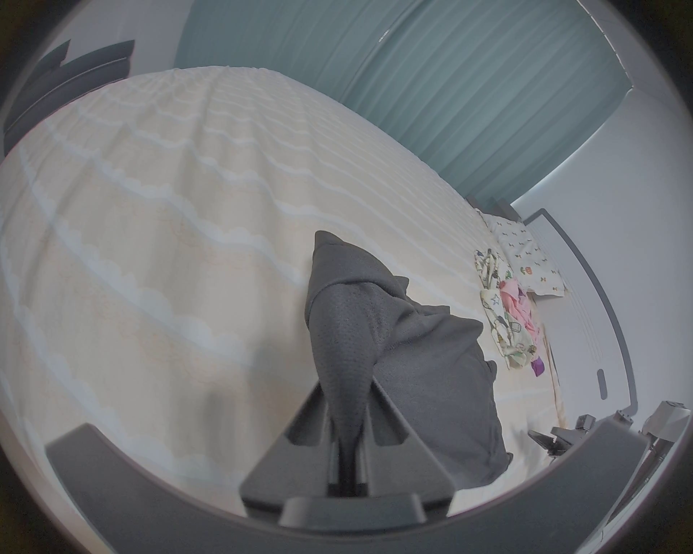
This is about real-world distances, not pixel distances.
Pixel (453, 193) lies at a distance from pixel (406, 165) of about 0.520 meters.
The range from the camera to pixel (406, 165) is 0.630 meters.
In the real scene, pixel (319, 219) and pixel (386, 154) are separated by 0.526 meters, point to point.
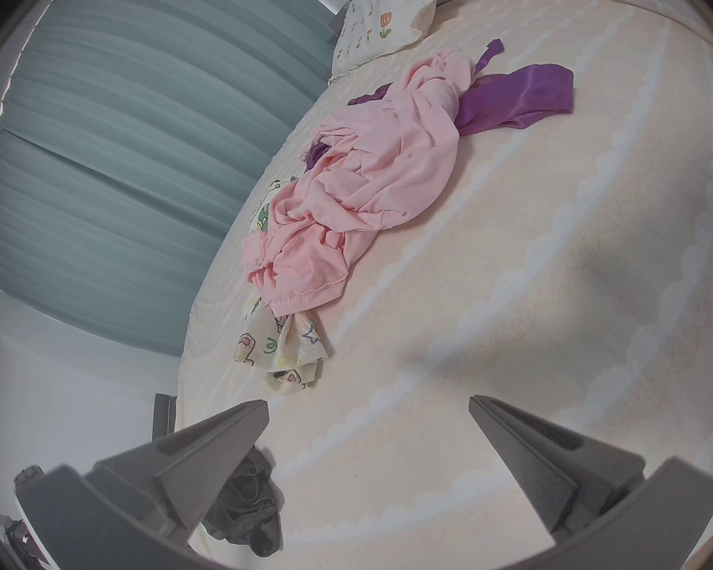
Pixel (282, 124) lies at a distance from pixel (344, 352) of about 1.489 meters.
The range from the camera to pixel (282, 124) is 1.146 meters.
In the real scene, pixel (241, 237) and pixel (355, 259) are separated by 0.678 meters, point to point.
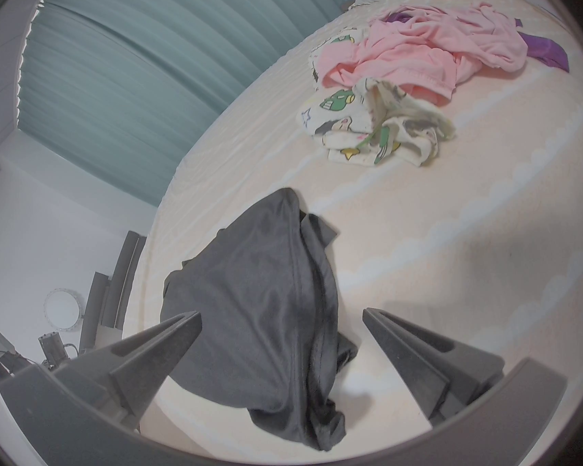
Pixel (194, 252) lies at a distance from pixel (254, 249) of about 0.213 meters.
The range from the camera to pixel (135, 130) is 1.174 meters.
In the real scene, pixel (277, 112) and pixel (192, 327) are separated by 0.428 meters, point to point.
